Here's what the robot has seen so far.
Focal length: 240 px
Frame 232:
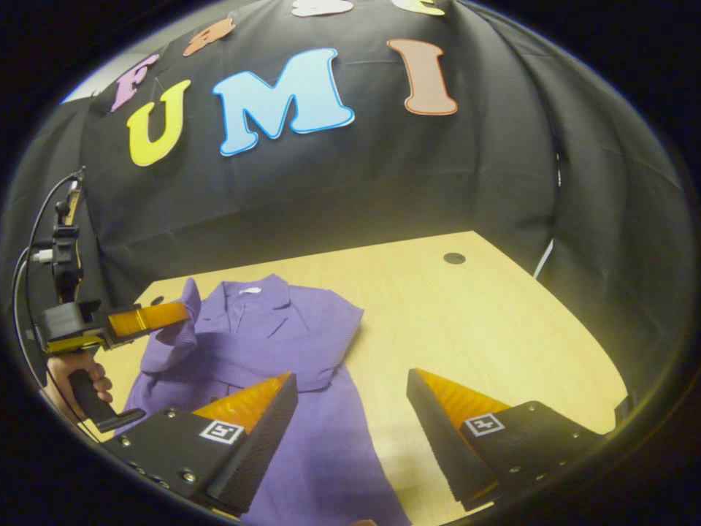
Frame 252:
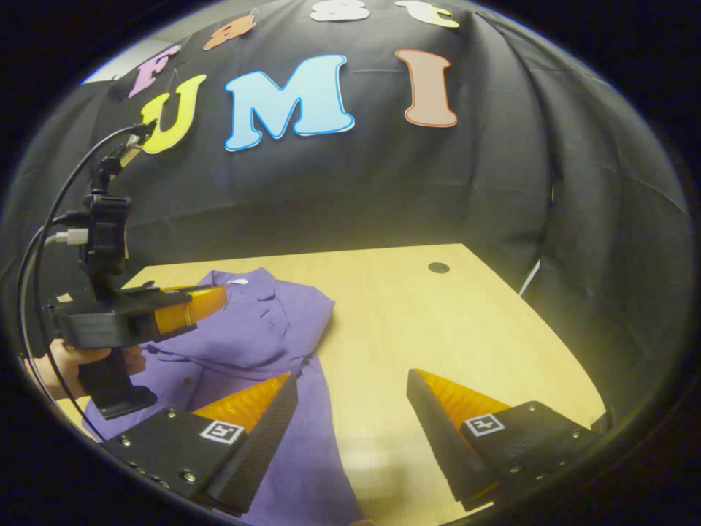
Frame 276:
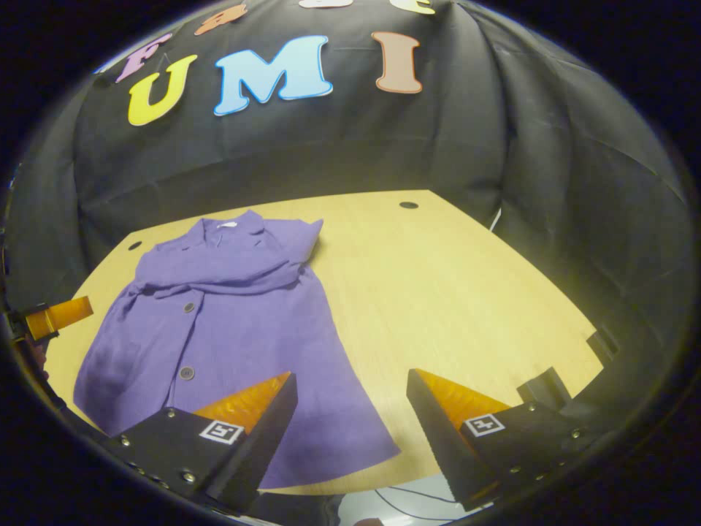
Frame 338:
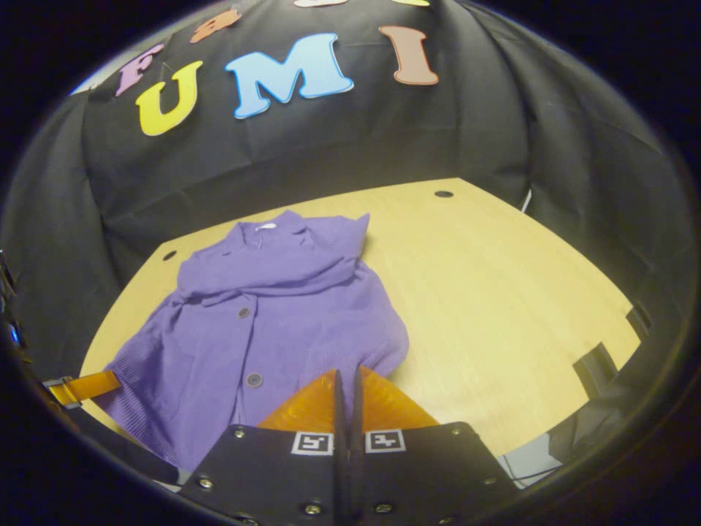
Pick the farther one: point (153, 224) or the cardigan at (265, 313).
Point (153, 224)

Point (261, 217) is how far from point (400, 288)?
20.8 inches

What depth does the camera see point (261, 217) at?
26.9 inches

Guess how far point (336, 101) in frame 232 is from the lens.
16.7 inches

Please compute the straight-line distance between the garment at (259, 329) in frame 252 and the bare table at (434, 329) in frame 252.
11.7 inches

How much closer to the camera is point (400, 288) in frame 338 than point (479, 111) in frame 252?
3.8 inches

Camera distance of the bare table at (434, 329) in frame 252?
14.6 inches

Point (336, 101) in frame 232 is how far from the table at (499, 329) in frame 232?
24.7 inches

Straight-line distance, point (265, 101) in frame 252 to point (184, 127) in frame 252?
11.0 inches

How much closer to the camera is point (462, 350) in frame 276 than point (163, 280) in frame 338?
8.3 inches

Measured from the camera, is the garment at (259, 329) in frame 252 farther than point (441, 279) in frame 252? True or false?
False

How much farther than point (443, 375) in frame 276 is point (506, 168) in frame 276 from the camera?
14.9 inches

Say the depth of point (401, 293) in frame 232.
17.9 inches

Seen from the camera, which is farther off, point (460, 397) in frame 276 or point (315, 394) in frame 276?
Point (315, 394) in frame 276

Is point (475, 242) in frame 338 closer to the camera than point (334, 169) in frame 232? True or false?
True

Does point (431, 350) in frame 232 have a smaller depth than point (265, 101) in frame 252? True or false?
True

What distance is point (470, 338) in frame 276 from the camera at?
10.5 inches

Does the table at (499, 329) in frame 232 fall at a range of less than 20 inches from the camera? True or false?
True

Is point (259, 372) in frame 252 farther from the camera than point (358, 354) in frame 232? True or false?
False

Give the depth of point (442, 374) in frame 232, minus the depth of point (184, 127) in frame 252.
-6.9 inches

